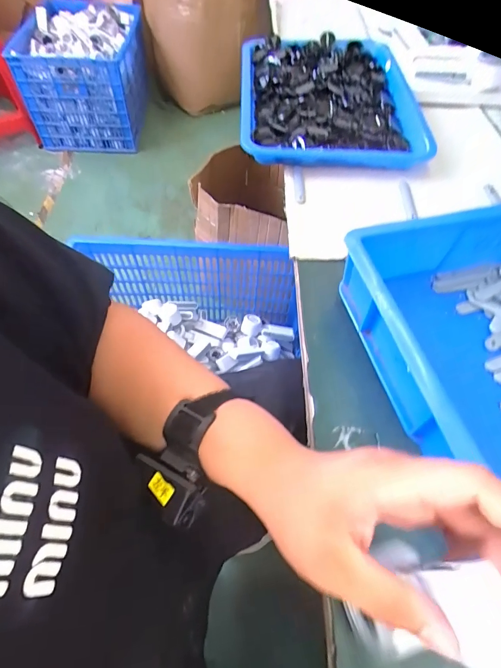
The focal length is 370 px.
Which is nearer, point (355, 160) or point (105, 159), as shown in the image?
point (355, 160)

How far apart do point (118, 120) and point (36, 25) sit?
454 millimetres

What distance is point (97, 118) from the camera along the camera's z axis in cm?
169.1

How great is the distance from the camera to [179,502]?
26.1 cm

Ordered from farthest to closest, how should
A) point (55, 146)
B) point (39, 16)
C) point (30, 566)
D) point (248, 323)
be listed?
point (55, 146) > point (39, 16) > point (248, 323) > point (30, 566)

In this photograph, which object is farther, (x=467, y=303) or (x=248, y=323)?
(x=248, y=323)

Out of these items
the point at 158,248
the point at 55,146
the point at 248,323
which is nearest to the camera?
the point at 158,248

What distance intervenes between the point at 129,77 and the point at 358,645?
2.067m

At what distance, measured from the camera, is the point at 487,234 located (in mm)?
447

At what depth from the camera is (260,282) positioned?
110.5cm

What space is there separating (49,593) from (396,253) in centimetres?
43.8

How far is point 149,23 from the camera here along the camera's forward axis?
1.291 metres

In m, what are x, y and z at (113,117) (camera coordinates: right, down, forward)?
(-0.638, -1.011, 1.717)

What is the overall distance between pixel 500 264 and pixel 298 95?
19.33 inches

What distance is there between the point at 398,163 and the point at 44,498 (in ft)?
2.142

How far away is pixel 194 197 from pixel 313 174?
0.605 meters

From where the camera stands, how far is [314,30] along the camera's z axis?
4.014ft

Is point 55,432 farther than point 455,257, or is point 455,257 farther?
point 455,257

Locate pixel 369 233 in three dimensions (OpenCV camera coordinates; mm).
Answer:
(131, -110, 404)

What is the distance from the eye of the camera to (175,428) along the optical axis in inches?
10.94

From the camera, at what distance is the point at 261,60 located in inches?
30.64

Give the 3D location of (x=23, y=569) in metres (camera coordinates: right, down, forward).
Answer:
(-0.108, 0.113, 0.175)

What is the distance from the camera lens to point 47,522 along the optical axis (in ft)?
0.619
